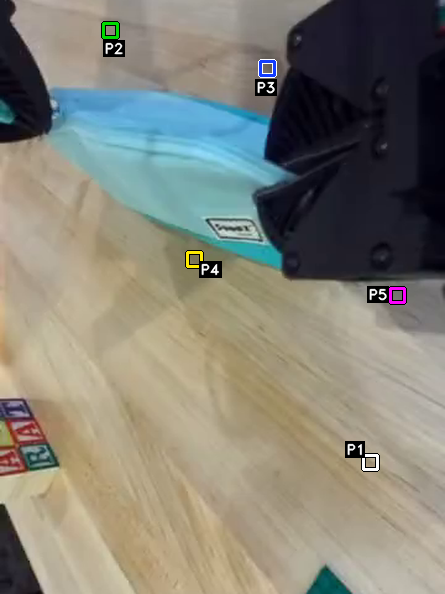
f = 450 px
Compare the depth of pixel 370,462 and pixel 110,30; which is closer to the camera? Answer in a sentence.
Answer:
Pixel 370,462 sits closer.
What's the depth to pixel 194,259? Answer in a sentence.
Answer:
I'd say 32.0 cm.
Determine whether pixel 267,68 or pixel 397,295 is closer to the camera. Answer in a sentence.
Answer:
That's pixel 397,295.
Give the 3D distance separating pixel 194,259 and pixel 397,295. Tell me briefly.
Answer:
Roughly 14.5 cm in a straight line.
